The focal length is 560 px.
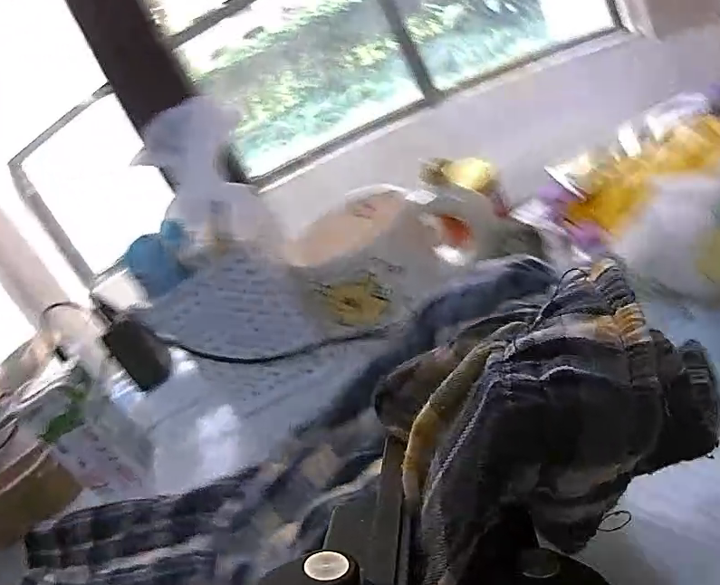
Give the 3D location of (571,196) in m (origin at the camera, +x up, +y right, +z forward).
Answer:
(0.060, 0.128, 0.320)

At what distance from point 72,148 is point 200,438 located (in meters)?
1.885

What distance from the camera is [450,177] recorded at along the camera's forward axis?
0.364 m

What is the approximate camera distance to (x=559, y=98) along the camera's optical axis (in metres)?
1.774

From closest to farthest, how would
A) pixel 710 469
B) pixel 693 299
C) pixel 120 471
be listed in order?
pixel 710 469 → pixel 693 299 → pixel 120 471

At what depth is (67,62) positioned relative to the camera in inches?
68.30

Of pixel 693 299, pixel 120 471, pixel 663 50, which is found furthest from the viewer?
pixel 663 50

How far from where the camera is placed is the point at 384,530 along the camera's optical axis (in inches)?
3.33

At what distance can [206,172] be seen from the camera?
410 millimetres

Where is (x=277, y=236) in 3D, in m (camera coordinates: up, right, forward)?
(0.039, -0.058, 0.389)

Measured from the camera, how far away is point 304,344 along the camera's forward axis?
0.379m

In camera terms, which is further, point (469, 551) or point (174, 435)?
point (174, 435)

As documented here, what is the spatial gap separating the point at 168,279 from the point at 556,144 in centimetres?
179.7

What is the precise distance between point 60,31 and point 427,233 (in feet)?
6.521

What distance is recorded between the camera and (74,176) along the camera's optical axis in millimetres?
1933

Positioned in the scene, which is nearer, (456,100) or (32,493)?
(32,493)

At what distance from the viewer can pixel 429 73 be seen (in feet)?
6.045

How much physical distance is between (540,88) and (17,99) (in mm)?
1935

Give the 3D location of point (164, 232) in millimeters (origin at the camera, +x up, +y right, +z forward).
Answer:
(41, -132, 357)

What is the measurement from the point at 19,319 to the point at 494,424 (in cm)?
235.3

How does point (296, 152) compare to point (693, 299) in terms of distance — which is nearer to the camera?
point (693, 299)

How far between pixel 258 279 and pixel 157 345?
0.563ft

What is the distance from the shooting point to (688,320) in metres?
0.220
